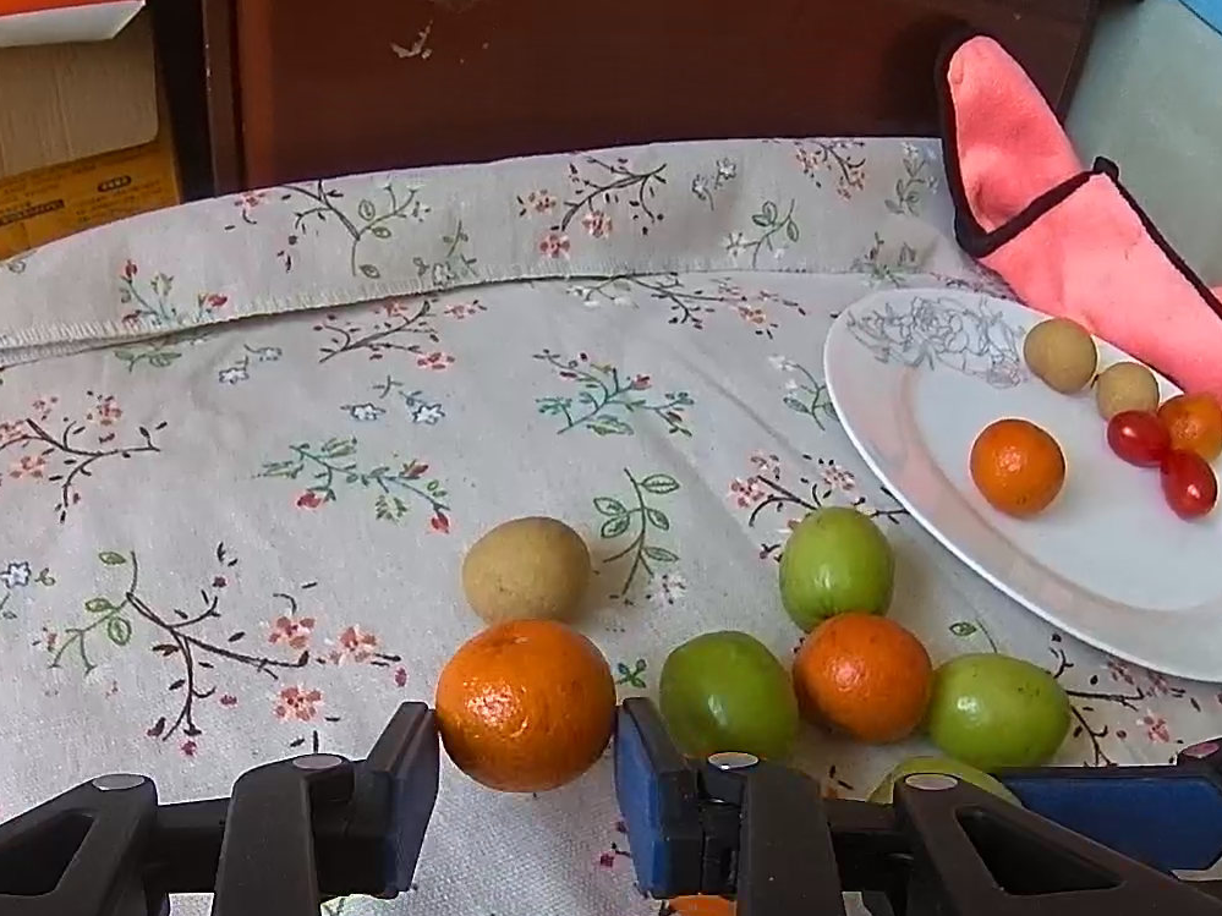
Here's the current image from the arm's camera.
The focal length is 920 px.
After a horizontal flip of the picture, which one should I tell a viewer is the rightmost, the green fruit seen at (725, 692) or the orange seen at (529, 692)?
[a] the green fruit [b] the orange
[b] the orange
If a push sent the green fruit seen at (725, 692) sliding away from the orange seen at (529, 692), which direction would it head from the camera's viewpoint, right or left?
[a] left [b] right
[b] right
